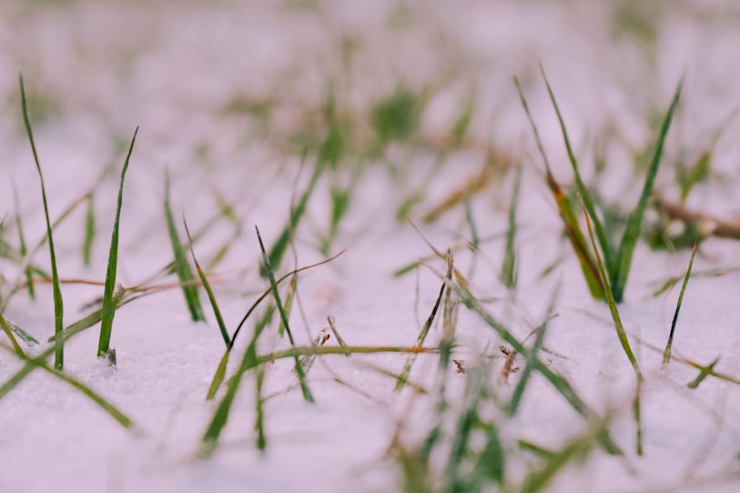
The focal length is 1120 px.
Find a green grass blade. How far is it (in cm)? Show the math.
Position in the image: (49, 235)
Edge pixels: (22, 76), (63, 366)
Apparent size = √((63 - 22)² + (366 - 76)²) = 293 px
Actual size ≈ 6.0 cm
Depth = focal length · actual size / apparent size = 1120 · 6.0 / 293 = 22.9 cm
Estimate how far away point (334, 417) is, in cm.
20.8
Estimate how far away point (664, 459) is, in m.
0.194
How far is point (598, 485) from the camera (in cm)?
18.5
